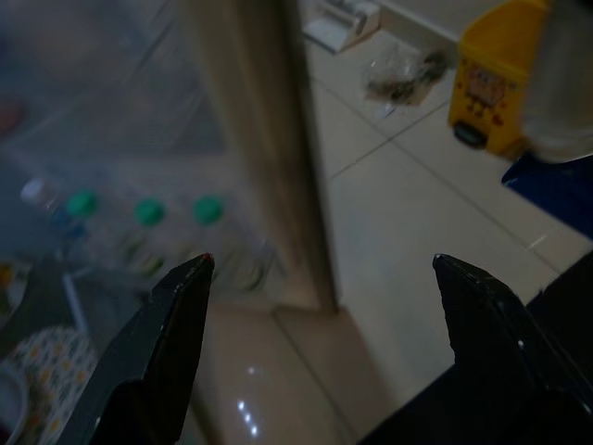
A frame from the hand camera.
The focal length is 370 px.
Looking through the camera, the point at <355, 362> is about 0.845 metres away.
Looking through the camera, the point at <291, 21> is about 0.285 metres away.
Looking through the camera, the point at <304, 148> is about 0.394 metres away.
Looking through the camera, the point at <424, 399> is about 0.783 metres away.
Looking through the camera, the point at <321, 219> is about 0.518 metres away.
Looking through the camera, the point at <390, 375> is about 0.821 metres away.
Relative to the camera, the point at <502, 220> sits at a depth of 0.947 metres.
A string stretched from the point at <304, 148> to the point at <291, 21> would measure 0.134 metres.
